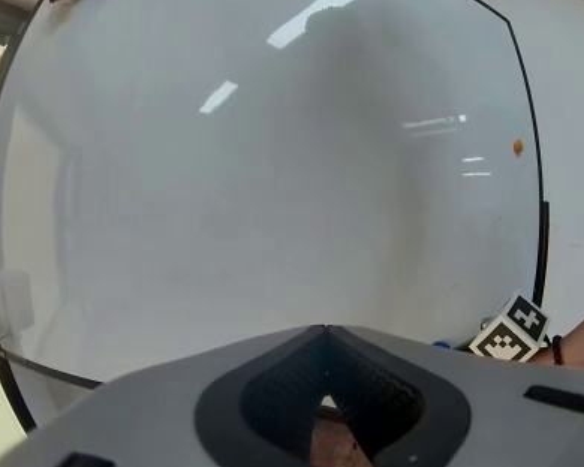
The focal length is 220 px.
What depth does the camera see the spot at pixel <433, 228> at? That's 31.4 cm.
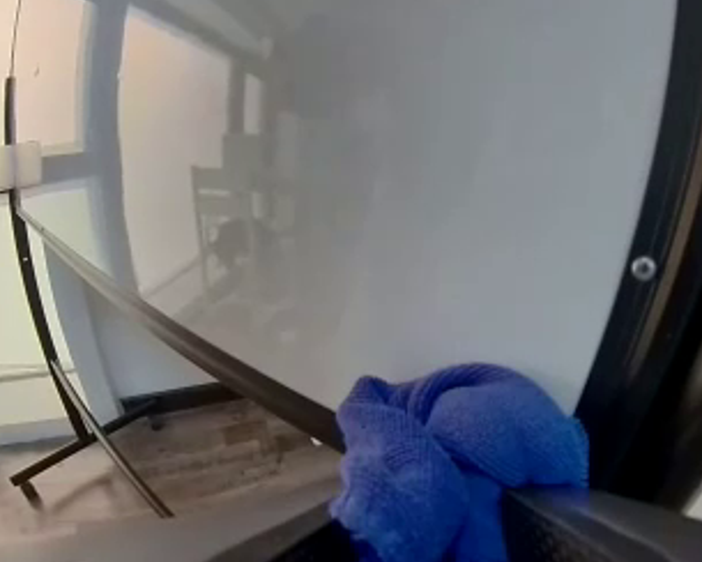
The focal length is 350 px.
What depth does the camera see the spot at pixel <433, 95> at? That's 8.8 cm.
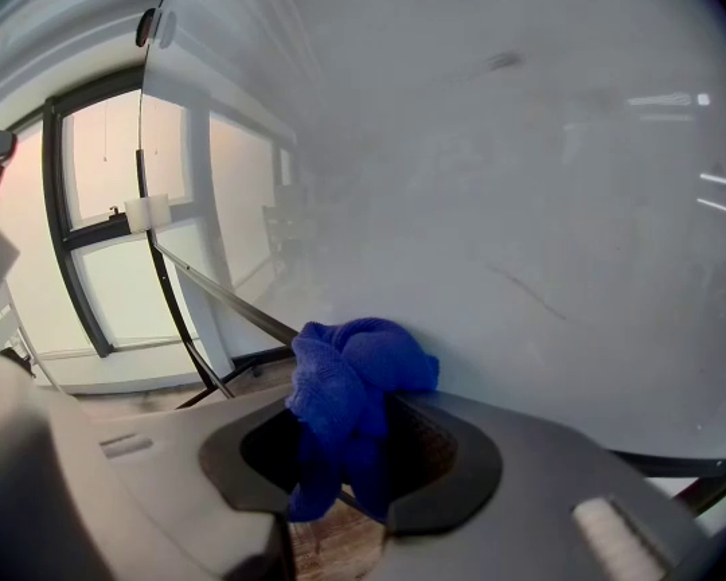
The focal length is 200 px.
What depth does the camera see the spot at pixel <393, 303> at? That's 9.4 cm.
